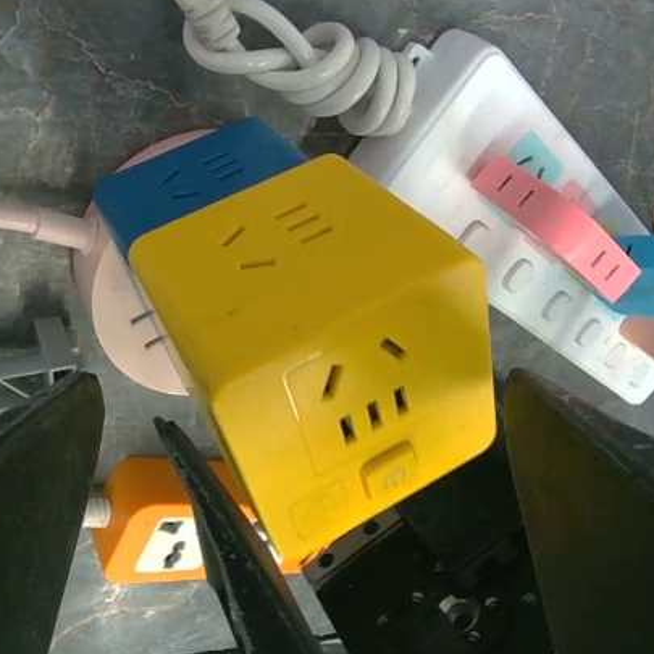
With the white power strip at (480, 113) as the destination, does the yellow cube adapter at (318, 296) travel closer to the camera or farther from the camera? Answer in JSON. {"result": "farther"}
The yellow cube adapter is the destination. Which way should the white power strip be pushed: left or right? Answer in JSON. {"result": "left"}
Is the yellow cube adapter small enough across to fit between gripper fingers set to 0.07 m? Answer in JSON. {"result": true}
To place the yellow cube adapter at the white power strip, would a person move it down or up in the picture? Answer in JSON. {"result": "up"}
